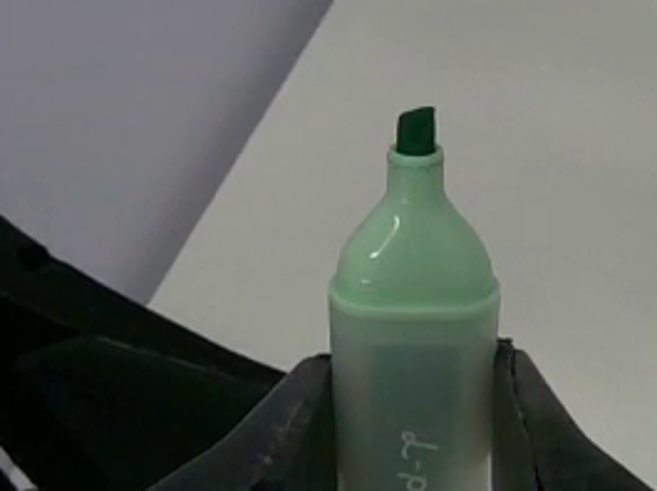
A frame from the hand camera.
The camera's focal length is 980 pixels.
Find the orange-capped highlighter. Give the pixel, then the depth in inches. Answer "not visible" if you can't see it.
not visible

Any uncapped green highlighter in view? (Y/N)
Y

